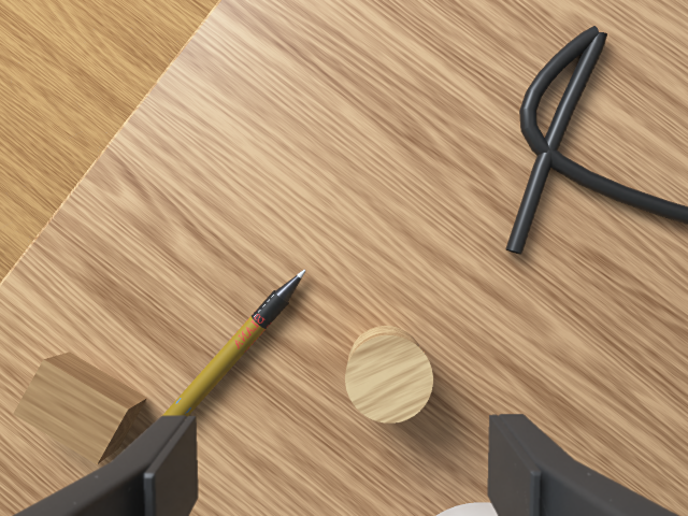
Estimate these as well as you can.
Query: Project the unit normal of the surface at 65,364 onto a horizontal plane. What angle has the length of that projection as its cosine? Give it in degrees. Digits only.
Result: 1
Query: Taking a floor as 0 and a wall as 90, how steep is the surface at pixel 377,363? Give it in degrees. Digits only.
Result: 0
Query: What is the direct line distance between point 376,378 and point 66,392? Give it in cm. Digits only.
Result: 12.3
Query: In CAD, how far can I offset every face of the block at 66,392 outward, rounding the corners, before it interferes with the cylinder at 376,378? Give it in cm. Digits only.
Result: 8.7
